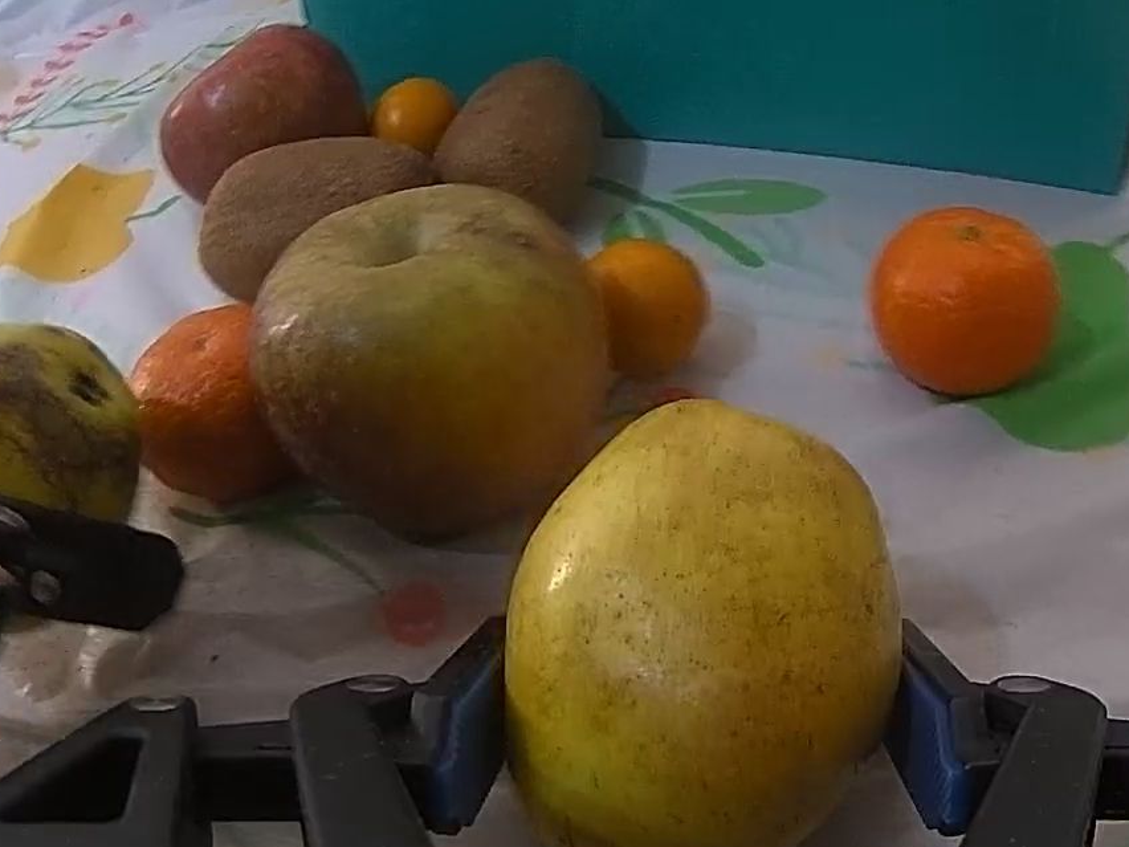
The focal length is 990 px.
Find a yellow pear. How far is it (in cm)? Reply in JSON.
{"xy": [705, 607], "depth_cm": 10.2}
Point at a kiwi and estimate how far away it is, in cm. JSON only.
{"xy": [521, 134], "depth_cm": 25.6}
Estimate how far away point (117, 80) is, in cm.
41.3
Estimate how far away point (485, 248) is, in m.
0.173
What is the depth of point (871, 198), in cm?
28.3
